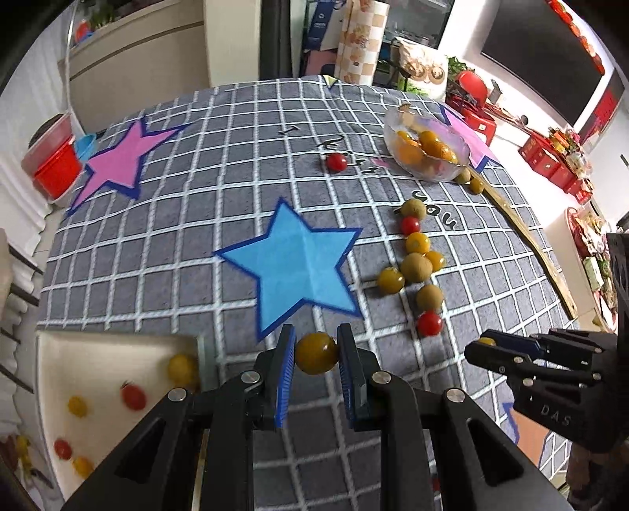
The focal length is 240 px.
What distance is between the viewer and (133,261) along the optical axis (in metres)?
0.187

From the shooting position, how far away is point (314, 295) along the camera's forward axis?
0.194 m

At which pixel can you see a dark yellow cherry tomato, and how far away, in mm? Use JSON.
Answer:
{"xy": [316, 353], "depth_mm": 105}

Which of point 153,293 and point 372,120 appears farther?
point 372,120

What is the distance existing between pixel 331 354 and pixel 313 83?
437mm

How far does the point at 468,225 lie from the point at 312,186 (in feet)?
0.633

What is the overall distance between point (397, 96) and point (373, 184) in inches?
12.48

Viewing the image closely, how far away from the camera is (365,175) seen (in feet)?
0.861

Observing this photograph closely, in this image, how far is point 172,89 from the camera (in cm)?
97.9

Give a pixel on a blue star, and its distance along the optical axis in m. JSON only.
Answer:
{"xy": [298, 267], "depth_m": 0.203}

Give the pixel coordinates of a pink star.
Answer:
(118, 161)

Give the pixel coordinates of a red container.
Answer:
(56, 165)

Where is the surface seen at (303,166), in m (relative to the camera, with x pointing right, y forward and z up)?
(-0.016, 0.259, 0.116)

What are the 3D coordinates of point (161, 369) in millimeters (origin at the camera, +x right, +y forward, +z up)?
(-121, 149, -79)

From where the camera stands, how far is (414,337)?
0.186 m

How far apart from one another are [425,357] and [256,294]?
0.150 metres

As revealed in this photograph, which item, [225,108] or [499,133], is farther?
[499,133]

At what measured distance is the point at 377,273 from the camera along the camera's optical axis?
20.9cm

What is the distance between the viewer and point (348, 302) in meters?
0.194

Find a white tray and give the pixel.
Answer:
(98, 350)

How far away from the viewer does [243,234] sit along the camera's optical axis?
212mm

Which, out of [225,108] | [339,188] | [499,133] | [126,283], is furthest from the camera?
[499,133]
